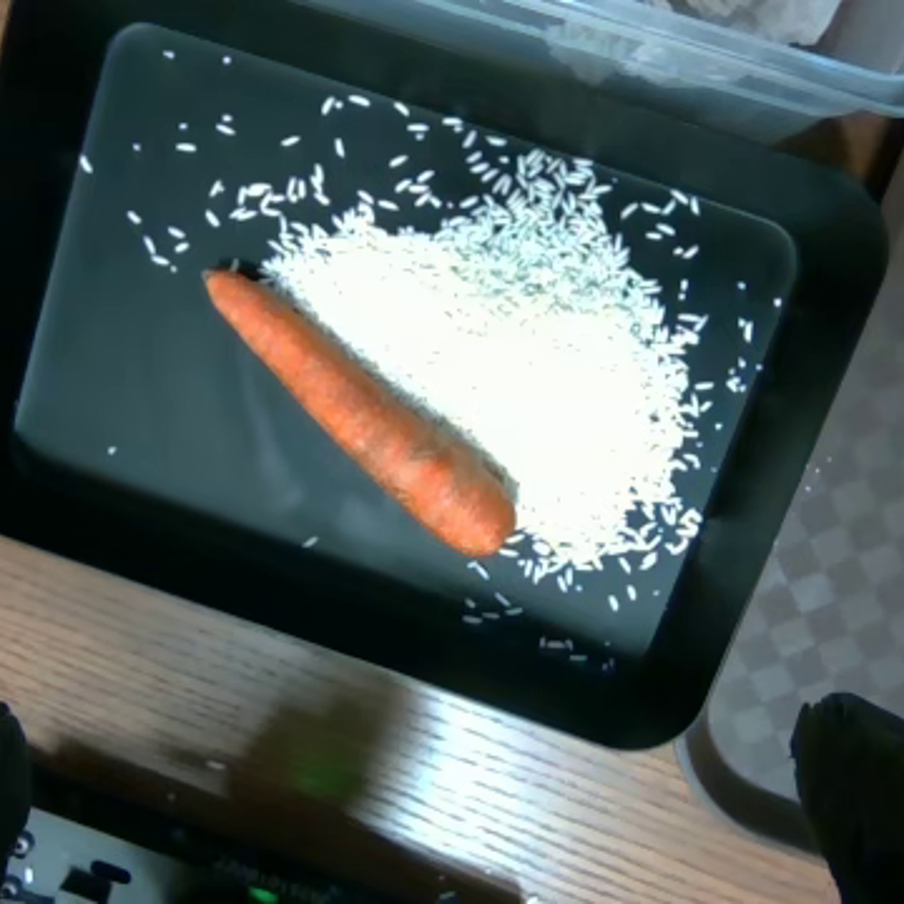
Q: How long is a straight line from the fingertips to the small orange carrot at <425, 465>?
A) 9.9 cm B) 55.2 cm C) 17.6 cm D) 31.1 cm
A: C
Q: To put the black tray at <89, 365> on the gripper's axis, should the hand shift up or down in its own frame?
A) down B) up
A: A
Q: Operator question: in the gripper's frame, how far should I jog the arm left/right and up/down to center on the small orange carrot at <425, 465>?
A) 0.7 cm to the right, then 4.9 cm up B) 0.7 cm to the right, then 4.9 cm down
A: B
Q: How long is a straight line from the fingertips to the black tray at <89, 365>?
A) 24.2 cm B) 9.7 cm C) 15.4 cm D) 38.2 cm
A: A
